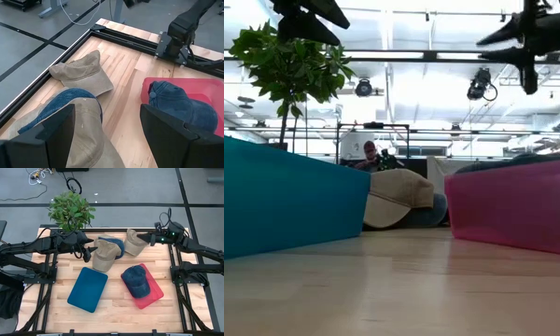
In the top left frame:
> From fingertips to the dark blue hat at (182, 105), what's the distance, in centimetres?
35.1
